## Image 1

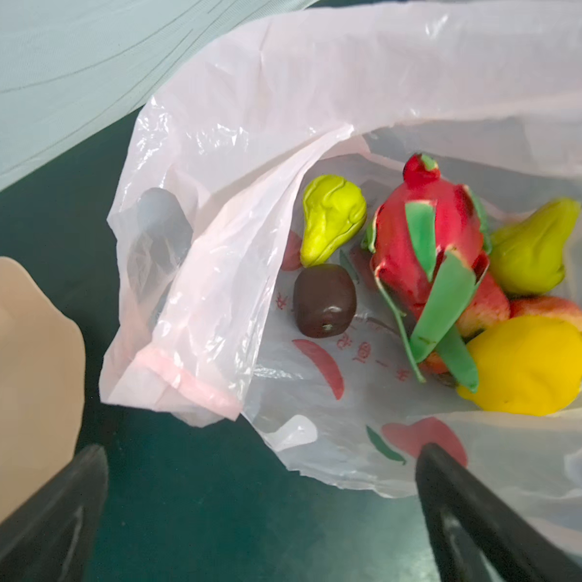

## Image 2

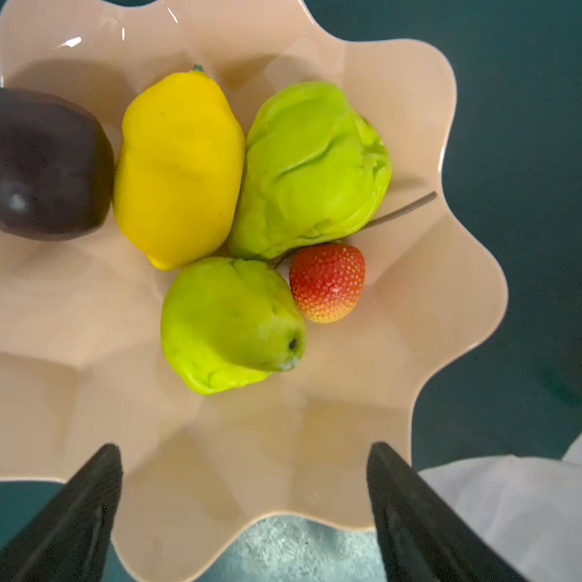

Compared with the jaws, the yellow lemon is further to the left in the image.
